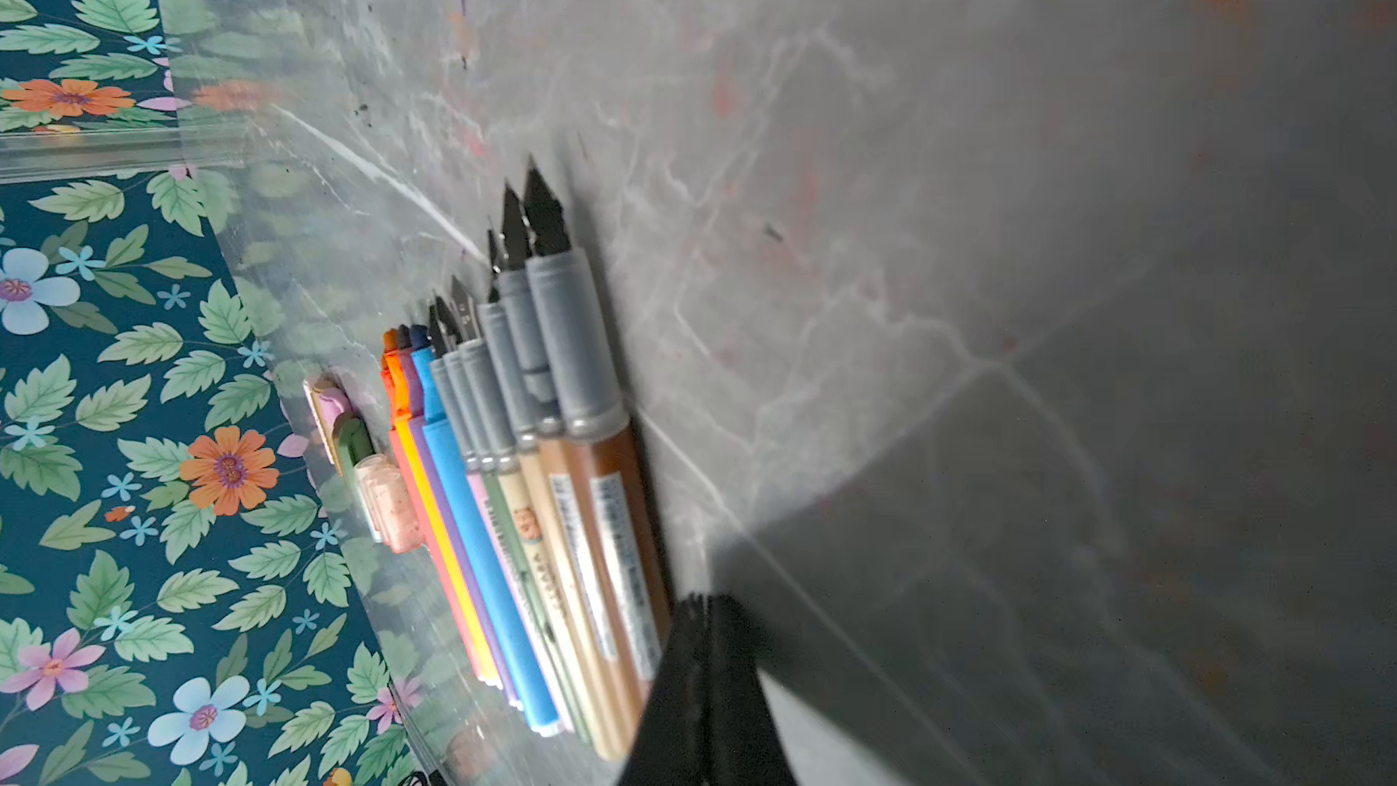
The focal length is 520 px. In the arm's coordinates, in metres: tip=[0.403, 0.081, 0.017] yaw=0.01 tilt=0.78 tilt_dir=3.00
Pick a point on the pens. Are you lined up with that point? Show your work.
Pens: at (563, 507)
Where the gripper would land if lowered vertically: (712, 611)
Gap right in the image ≈ -0.032 m
Gap up in the image ≈ 0.010 m
Image right, in the arm's axes = (cos(yaw), sin(yaw)) = (cos(0.01), sin(0.01)) = (1.000, 0.010)
Image up, in the arm's axes = (-sin(yaw), cos(yaw)) = (-0.010, 1.000)
Move = gap right · image right + gap up · image up = -0.032 · (1.000, 0.010) + 0.010 · (-0.010, 1.000) = (-0.032, 0.010) m
New position = tip + move = (0.403, 0.081) + (-0.032, 0.010) = (0.371, 0.091) m
Distance to move = √((-0.032)² + 0.010²) = 0.034 m
Lined up (within 0.02 m)? 0.034 ≥ 0.02, so no
